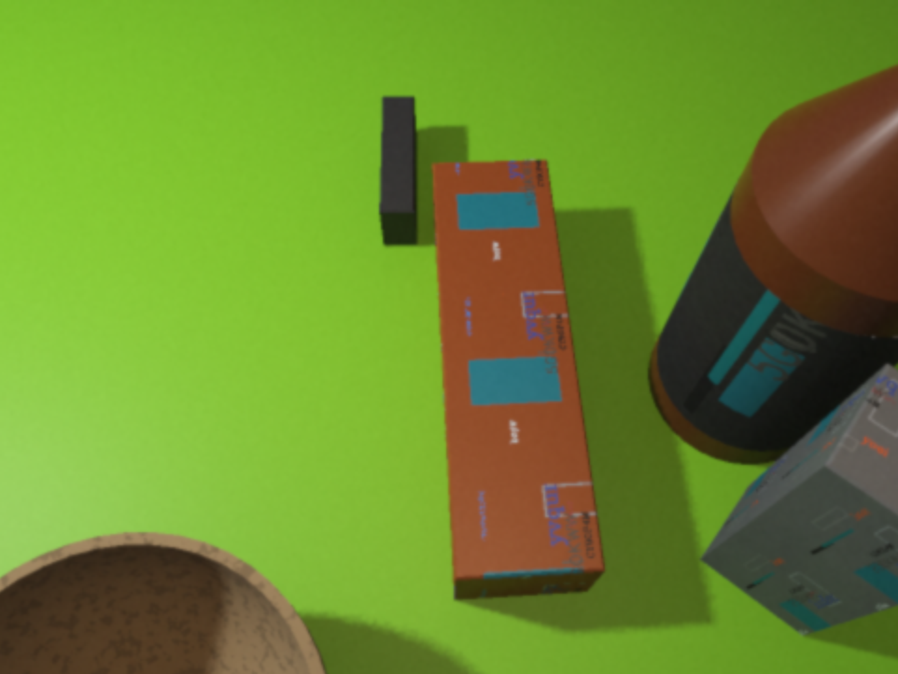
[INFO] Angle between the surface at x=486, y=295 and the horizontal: 0°
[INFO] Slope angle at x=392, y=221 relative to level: 89°
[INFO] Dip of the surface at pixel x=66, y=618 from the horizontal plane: 64°
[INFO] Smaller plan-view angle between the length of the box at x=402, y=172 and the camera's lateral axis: 89°
